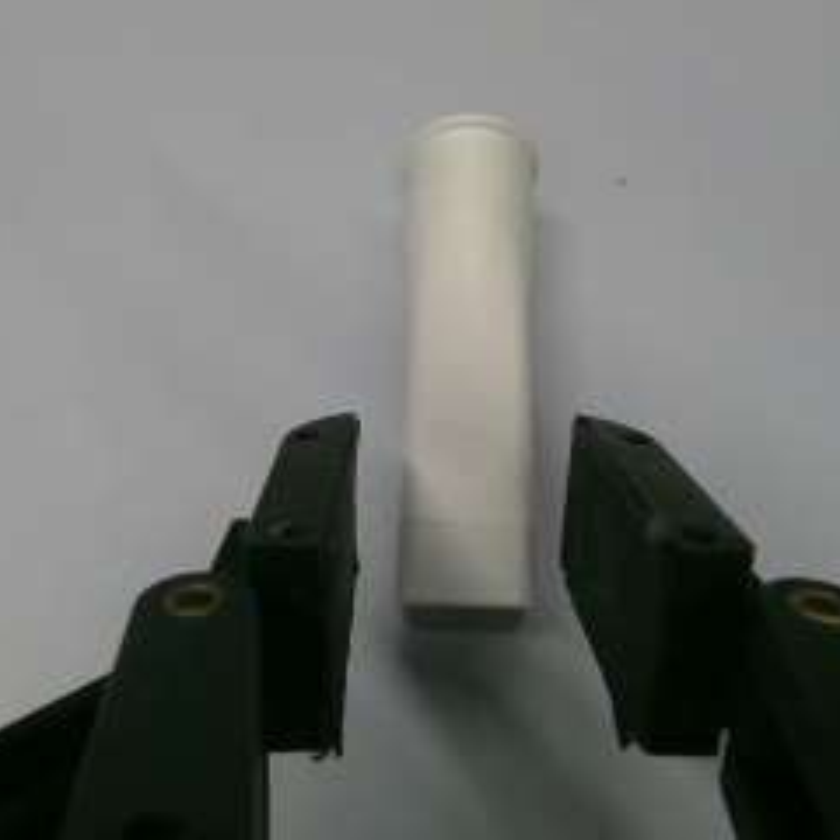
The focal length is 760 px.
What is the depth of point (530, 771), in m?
0.11
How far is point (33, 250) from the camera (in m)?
0.17
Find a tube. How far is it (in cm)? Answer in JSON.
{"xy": [463, 369], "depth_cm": 9.9}
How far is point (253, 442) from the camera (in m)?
0.14
